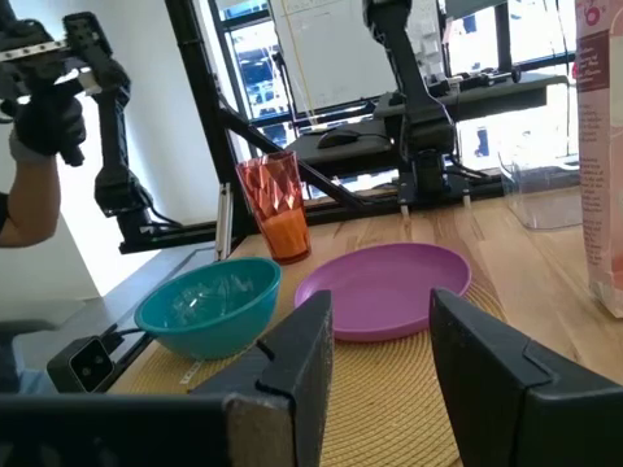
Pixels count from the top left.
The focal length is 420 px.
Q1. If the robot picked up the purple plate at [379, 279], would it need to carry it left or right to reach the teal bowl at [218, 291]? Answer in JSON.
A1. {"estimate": "left"}

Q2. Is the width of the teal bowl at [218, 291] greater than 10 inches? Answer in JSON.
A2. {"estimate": false}

